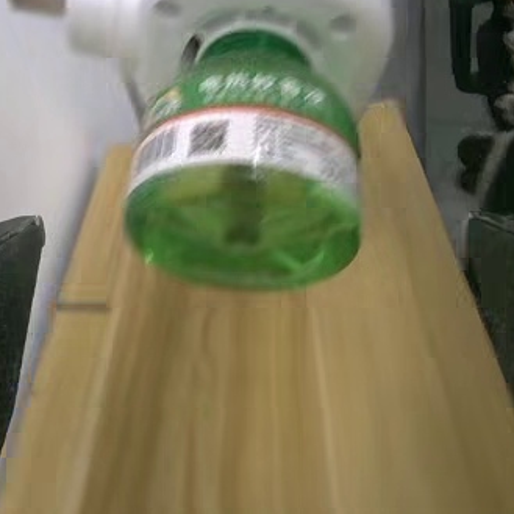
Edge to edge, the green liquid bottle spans 35 mm.
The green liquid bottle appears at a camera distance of 96 mm.
